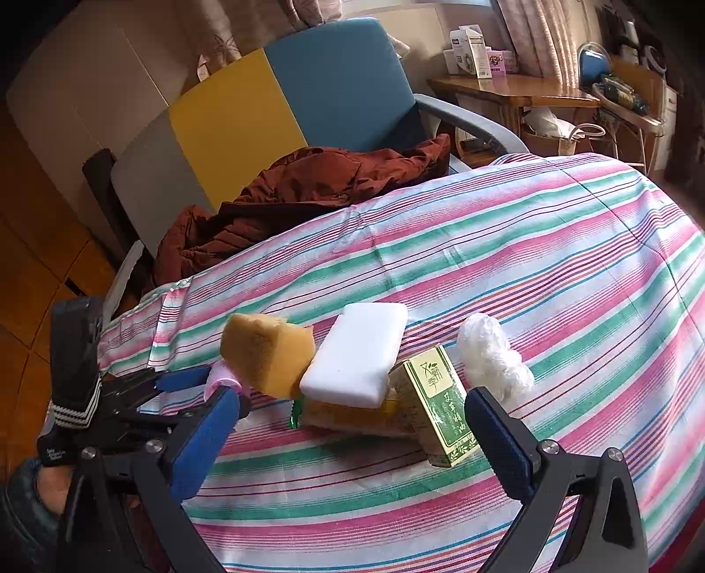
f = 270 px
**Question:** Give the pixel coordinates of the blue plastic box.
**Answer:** Not visible.

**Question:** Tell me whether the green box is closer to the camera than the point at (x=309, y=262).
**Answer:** Yes.

